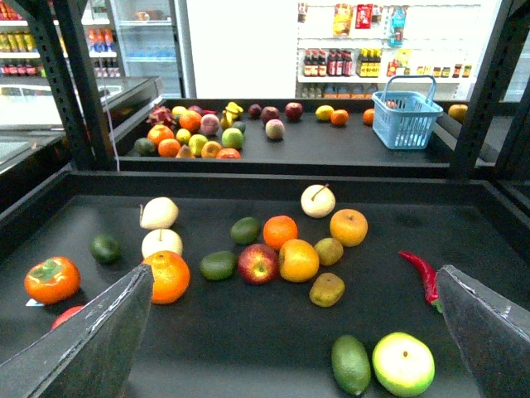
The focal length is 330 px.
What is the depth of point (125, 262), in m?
0.732
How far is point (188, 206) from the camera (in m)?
0.930
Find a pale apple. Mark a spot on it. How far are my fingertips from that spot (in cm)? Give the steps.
Where the fingertips would meet: at (291, 277), depth ≈ 10.0 cm
Pale apple: at (161, 241), depth ≈ 69.0 cm
Ahead = object depth − fingertip depth = 69.0 − 10.0 = 59.0 cm
Right of the fingertips ≈ -22.6 cm
Down from the fingertips ≈ 5.8 cm
Distance = √(ahead² + right² + down²) = √(59.0² + (-22.6)² + 5.8²) = 63.4 cm
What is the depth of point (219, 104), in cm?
177.8
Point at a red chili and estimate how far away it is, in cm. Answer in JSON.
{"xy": [421, 269], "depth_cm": 69.0}
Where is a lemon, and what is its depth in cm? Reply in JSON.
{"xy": [198, 141], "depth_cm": 125.7}
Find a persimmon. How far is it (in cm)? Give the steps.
Position in the image: (51, 279)
Edges: (42, 261), (62, 300)
Size in pixels = √((62 − 42)² + (300 − 261)²) = 44 px
Real size ≈ 8.3 cm
Distance = focal length × real size ÷ size in pixels = 330 × 8.3 ÷ 44 = 62.3 cm
